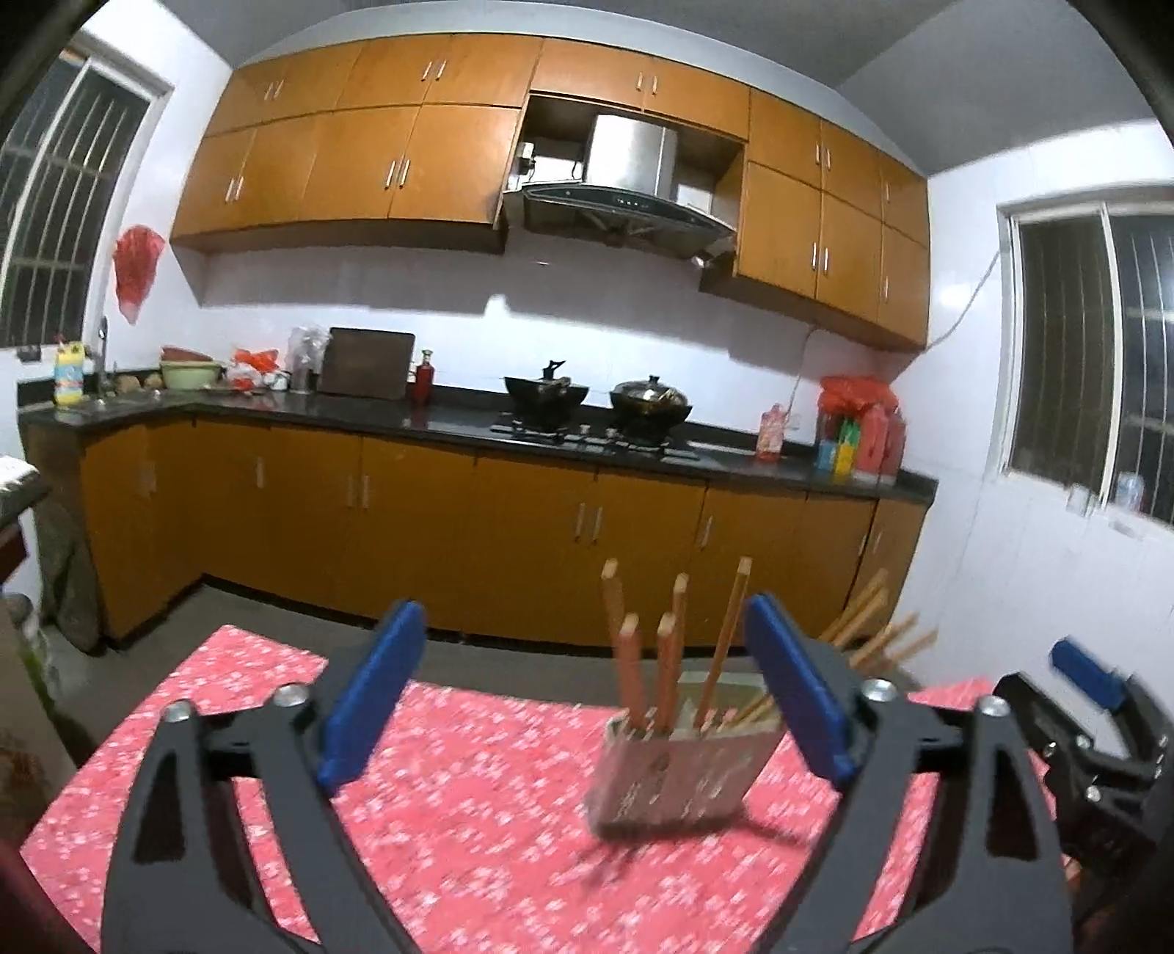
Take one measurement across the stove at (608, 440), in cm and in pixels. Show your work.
Actual size ≈ 77.9 cm
Endpoints: (490, 426), (694, 451)
Size in pixels = √((694 - 490)² + (451 - 426)²) = 206 px
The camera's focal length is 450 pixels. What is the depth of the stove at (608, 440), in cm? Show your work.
Depth = focal length · actual size / size in pixels = 450 · 77.9 / 206 = 170.2 cm
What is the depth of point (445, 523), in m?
1.399
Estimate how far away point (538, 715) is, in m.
0.439
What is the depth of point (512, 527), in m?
1.429
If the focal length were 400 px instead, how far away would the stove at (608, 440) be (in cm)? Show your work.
Depth = focal length · actual size / size in pixels = 400 · 77.9 / 206 = 151.3 cm
